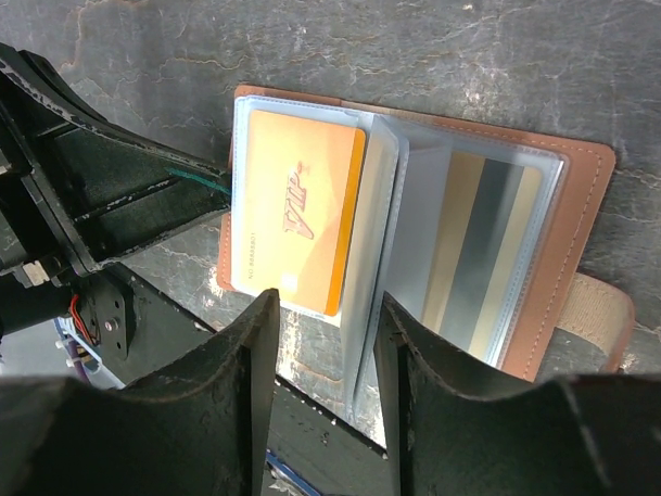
If I'm looking through this camera, how far away is pixel (x=566, y=130)? A rough figure will do.
I'd say 134 millimeters.

For this image, determine the depth of pixel (x=517, y=96). A rough figure will do.
140 millimeters or so.

How far into the scene is pixel (x=636, y=238), counting from the camera? A rough figure will do.
It's 130 millimeters away.

What distance separates pixel (x=385, y=359) from the camera? A rough figure will do.
110 millimeters, roughly.

What's nearer the camera in this picture, pixel (x=609, y=242) or pixel (x=121, y=480)?
Pixel (x=121, y=480) is nearer.

Measure the straight-line distance from pixel (x=121, y=480) to pixel (x=385, y=359). A rough figure will do.
Best guess: 77 millimeters.

Estimate the camera's range to pixel (x=510, y=267). A rough figure will do.
Its depth is about 153 millimeters.

